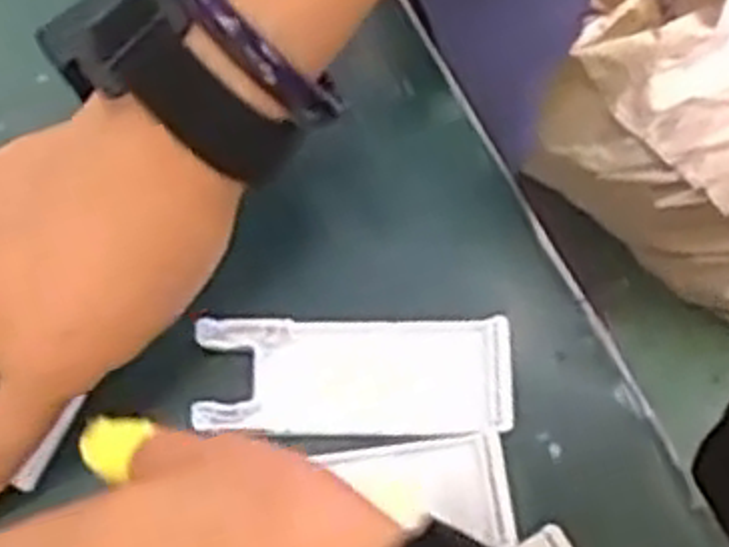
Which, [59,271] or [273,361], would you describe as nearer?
[59,271]

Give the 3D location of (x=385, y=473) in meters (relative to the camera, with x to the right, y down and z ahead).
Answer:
(0.007, 0.067, 0.411)

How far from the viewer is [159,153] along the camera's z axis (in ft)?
1.157

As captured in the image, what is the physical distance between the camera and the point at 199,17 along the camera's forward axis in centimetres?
35.0

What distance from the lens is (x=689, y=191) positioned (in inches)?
36.88

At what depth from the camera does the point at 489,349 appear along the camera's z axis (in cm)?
41.7

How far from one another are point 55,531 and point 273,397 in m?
0.101

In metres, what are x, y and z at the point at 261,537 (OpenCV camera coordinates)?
(-0.027, 0.068, 0.317)

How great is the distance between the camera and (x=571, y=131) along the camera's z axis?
33.60 inches

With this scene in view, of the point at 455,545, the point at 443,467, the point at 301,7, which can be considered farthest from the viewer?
the point at 443,467

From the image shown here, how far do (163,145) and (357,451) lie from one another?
0.128 meters

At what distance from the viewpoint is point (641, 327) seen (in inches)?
46.60

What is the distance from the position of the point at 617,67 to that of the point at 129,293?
51.0cm

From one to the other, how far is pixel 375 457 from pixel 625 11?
50.3 cm

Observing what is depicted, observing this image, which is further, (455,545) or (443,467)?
(443,467)

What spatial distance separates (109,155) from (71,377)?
0.068m

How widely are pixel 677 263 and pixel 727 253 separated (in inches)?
1.73

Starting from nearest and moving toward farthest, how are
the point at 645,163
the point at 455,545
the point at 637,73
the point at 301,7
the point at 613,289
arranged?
1. the point at 455,545
2. the point at 301,7
3. the point at 637,73
4. the point at 645,163
5. the point at 613,289

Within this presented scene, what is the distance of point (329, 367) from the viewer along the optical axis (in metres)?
0.420

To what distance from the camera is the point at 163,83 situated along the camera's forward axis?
34.8 centimetres

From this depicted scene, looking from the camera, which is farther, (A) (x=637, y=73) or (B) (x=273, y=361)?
(A) (x=637, y=73)

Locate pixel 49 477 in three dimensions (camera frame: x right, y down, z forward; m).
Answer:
(-0.108, 0.070, 0.416)

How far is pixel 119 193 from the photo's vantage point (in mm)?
352
